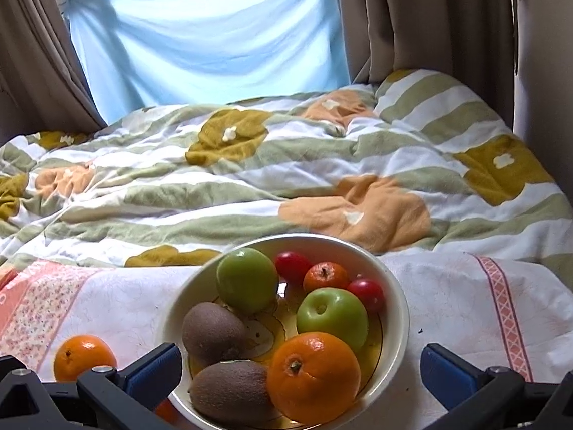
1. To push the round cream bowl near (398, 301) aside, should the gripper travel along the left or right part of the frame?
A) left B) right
B
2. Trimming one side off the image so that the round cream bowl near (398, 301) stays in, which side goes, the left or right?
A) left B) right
A
